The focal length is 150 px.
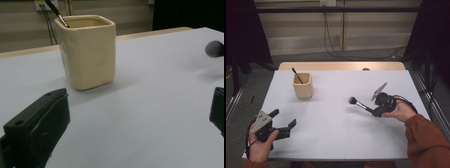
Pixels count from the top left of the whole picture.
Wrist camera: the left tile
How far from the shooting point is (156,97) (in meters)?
0.258

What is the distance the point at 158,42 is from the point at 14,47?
128.2 cm

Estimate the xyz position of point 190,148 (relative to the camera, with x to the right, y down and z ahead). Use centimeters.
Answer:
(9.6, 7.9, 17.9)

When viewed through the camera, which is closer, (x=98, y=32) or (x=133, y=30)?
(x=98, y=32)

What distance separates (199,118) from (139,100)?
96 millimetres

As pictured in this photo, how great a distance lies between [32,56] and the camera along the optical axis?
392mm

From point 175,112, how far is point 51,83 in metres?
0.227

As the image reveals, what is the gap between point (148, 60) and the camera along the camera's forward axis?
1.238 feet

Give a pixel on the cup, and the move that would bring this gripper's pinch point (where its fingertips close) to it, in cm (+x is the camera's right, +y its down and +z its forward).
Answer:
(86, 50), offset (-5.7, -5.7, 11.7)

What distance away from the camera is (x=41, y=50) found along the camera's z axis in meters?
0.471

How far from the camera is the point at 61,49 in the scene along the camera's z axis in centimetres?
26.5

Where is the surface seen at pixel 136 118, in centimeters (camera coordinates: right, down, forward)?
(3.6, 5.0, 22.1)

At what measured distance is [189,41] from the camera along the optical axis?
48.8 centimetres

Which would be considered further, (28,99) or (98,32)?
(28,99)

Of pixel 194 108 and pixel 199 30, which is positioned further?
pixel 199 30

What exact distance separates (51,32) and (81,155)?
1410 mm

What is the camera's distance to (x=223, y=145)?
180 millimetres

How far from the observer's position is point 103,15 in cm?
155.1
